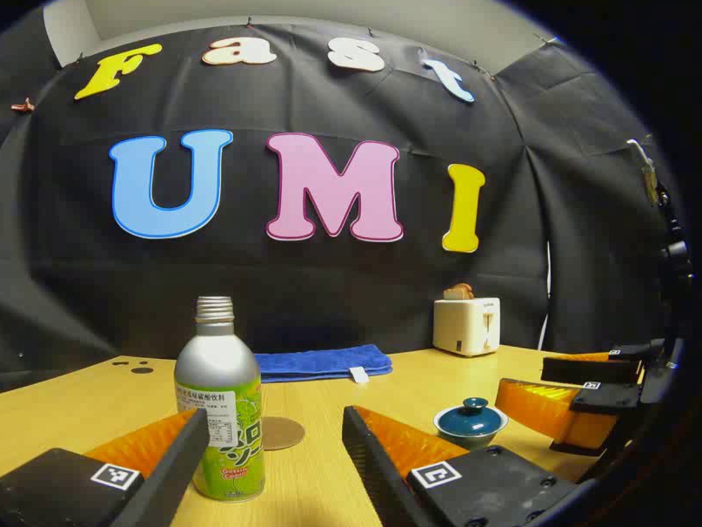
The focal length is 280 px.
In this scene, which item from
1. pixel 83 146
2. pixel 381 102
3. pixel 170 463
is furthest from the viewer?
pixel 381 102

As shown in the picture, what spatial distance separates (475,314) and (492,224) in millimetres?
325

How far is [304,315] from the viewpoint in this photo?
0.61m

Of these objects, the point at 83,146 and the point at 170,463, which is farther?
the point at 83,146

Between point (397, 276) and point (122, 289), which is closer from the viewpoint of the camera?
point (122, 289)

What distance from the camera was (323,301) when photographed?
628 mm

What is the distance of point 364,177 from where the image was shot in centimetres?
65.1

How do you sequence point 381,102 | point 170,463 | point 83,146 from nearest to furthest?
point 170,463 < point 83,146 < point 381,102

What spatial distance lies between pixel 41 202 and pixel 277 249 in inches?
26.76

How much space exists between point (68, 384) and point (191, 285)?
0.37 meters

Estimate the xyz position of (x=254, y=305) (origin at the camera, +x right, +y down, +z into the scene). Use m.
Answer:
(-0.209, 0.104, 0.575)

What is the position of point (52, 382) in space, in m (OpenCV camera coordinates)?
(-0.523, 0.249, 0.233)

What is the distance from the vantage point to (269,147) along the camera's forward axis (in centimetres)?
58.0

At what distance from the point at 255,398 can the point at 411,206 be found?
2.130 feet

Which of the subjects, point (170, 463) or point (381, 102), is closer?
point (170, 463)

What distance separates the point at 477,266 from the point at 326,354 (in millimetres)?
508

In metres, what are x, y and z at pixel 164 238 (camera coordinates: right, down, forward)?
(-0.395, -0.070, 0.500)

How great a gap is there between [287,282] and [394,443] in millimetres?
538

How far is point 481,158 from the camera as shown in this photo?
28.80 inches

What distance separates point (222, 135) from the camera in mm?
541

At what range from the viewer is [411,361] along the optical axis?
0.62 metres

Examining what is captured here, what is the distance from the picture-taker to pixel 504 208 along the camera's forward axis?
0.76 metres

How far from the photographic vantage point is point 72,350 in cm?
38.3
